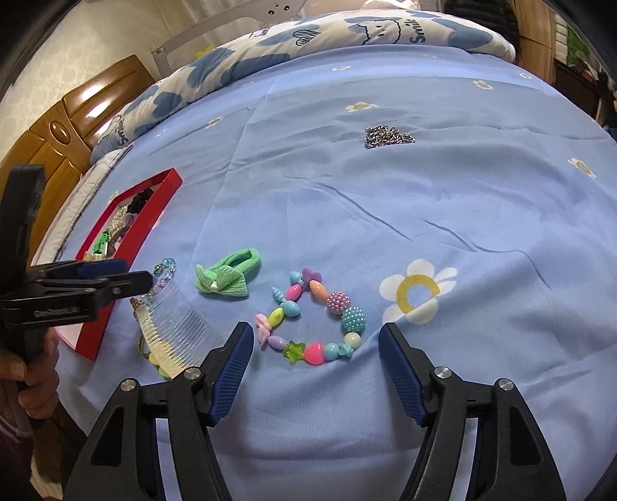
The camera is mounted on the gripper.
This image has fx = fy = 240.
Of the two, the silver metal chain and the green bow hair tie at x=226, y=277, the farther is the silver metal chain.
